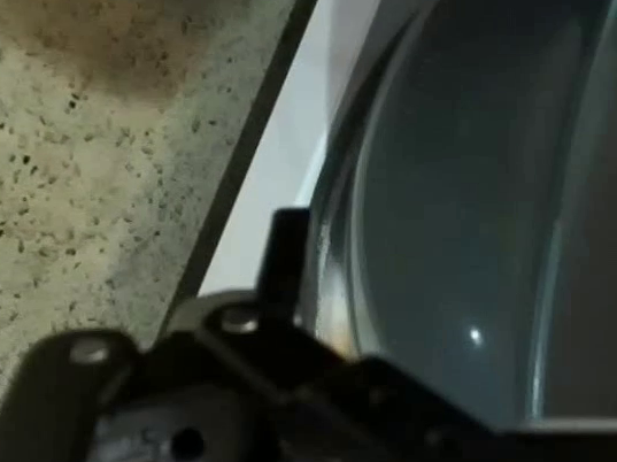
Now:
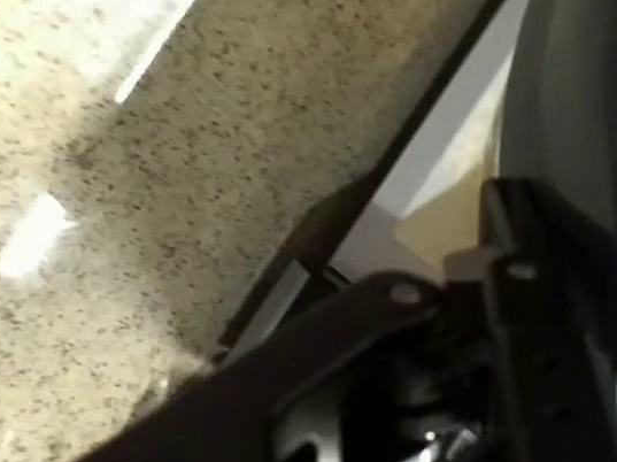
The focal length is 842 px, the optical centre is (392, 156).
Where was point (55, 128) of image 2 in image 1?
out of view
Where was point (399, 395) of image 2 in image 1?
on the gripper
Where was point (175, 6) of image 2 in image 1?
out of view
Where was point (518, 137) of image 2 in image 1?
moved
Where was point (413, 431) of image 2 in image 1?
on the gripper
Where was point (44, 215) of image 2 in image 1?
out of view
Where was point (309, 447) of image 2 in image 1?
on the gripper
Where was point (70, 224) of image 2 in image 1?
out of view
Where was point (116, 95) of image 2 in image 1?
out of view
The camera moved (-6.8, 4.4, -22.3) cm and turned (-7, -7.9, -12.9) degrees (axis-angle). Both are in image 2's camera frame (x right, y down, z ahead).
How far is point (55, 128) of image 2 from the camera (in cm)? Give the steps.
In image 1: out of view, so can't triangulate
Estimated depth ≈ 39.9 cm
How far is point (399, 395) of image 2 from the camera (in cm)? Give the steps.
In image 1: it moves with the camera, so can't triangulate
Estimated depth ≈ 12.1 cm
